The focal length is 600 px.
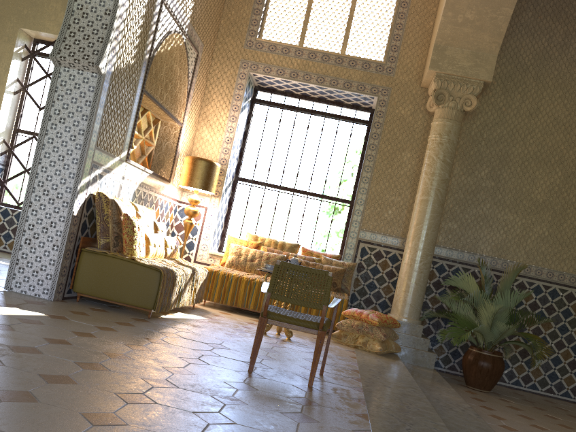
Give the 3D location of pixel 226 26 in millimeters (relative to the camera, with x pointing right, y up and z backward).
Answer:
(-1342, 4100, -13302)

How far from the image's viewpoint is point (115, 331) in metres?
6.80

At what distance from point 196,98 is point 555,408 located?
9218 millimetres

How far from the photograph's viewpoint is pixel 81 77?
818cm

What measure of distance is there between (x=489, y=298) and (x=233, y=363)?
6.54 meters

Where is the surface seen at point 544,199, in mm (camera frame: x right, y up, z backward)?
(5254, 329, -12414)

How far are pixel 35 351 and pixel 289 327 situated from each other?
8.36 feet

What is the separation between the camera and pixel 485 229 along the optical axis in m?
12.5

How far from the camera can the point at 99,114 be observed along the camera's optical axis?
8.32 meters

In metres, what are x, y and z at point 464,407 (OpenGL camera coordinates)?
(2.35, -2.55, -7.91)

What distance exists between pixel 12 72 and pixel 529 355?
42.0 feet

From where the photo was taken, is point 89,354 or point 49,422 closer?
point 49,422

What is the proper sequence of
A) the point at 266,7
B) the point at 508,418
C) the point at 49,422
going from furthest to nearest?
1. the point at 266,7
2. the point at 508,418
3. the point at 49,422

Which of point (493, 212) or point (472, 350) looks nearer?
point (472, 350)

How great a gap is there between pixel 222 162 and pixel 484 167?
5.51 m

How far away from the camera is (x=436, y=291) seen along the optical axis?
12428 millimetres

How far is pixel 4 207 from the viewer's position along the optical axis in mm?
13490

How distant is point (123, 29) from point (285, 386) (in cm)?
554

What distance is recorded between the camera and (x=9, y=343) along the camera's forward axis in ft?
16.9

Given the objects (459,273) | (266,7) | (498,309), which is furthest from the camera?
(266,7)

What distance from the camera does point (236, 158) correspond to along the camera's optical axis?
45.0ft

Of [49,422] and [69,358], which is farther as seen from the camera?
[69,358]

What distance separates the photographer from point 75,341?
5796 mm
